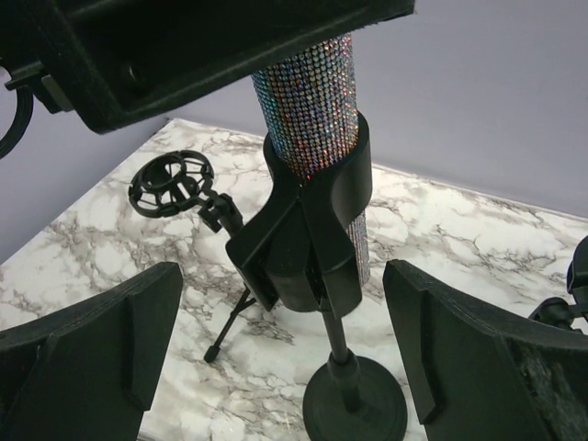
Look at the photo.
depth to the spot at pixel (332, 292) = 0.145 m.
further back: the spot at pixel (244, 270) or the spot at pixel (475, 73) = The spot at pixel (475, 73).
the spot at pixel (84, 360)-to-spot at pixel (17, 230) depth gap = 0.597 m.
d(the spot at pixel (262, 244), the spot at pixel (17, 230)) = 0.739 m.
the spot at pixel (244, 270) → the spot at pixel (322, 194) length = 0.045 m.
